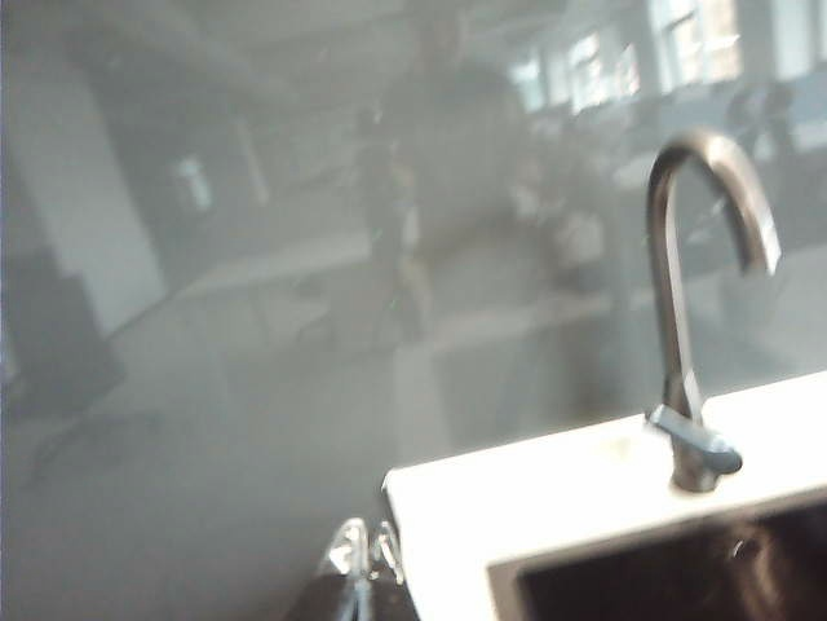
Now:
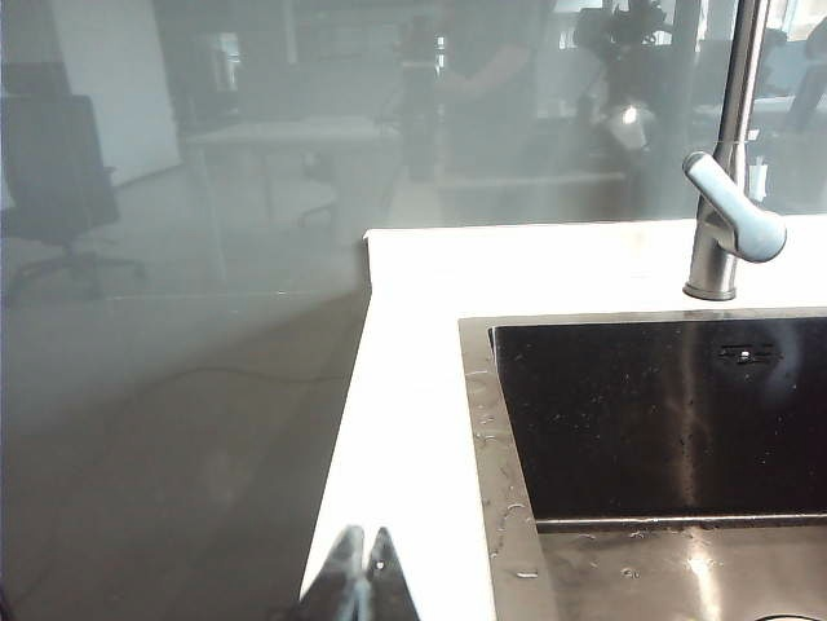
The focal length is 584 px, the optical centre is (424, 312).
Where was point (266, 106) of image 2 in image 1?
[284, 396]
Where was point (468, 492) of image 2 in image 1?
out of view
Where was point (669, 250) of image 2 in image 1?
[651, 442]
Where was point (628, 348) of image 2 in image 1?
[636, 569]
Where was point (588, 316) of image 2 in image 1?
[595, 544]
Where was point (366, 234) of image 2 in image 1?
[385, 481]
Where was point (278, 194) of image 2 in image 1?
[305, 461]
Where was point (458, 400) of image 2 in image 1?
out of view
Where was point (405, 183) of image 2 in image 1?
[411, 428]
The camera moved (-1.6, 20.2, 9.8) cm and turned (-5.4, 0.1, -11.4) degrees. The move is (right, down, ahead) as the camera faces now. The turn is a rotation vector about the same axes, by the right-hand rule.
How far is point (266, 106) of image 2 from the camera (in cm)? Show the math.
Same point in image 1: (284, 396)
Lens distortion: small
Without the rotation = (284, 396) rotated by (5.4, -0.1, 11.4) degrees = (276, 312)
Disparity in y = 312 − 106 = 206 px
Pixels from centre = 312 − 312 = 0 px
Depth = (focal length × move down − pixels from centre × move ahead) ÷ disparity = (584 × 20.2 − 0 × 9.8) ÷ 206 = (11796.8 − 0) ÷ 206 = 11796.8 ÷ 206 = 57.3 cm
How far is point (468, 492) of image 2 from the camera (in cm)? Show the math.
Same point in image 1: out of view, so can't triangulate
Depth ≈ 30.4 cm
